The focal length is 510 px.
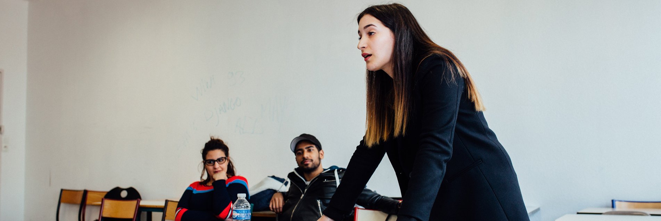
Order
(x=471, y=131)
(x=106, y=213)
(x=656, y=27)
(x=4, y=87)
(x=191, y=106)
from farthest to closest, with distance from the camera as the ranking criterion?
(x=4, y=87), (x=191, y=106), (x=106, y=213), (x=656, y=27), (x=471, y=131)

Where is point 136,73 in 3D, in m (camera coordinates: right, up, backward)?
(-2.04, 0.39, -5.37)

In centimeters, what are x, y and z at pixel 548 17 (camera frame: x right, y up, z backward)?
(147, 62, -342)

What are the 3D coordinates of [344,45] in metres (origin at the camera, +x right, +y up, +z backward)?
(0.11, 0.53, -4.14)

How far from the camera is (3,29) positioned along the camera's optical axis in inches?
233

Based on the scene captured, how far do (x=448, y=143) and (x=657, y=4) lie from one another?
9.80 feet

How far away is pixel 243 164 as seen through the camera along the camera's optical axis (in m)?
4.57

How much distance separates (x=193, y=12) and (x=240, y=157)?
1543 mm

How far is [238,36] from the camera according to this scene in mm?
4719

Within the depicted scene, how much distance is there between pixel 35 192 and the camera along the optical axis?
602cm

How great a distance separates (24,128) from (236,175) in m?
3.28

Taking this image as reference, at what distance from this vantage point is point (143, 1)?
17.7 ft

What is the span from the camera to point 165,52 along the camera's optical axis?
5164 millimetres

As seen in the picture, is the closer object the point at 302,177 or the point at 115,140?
the point at 302,177

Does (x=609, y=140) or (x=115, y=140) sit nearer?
(x=609, y=140)

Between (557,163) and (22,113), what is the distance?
5907 millimetres

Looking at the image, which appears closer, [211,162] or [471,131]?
[471,131]

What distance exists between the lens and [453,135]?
3.14ft

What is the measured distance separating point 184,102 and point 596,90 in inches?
141

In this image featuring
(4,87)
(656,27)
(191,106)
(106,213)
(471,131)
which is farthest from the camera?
(4,87)

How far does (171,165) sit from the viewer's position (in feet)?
16.4

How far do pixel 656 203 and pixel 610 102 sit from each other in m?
0.66

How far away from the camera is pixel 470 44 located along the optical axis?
3.64 metres
